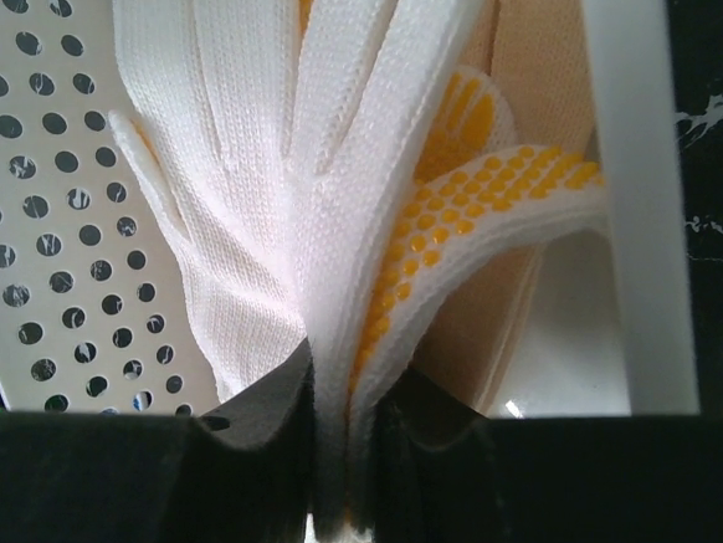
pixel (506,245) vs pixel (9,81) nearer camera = pixel (506,245)
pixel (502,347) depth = 119mm
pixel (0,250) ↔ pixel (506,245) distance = 182mm
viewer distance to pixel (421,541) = 55mm
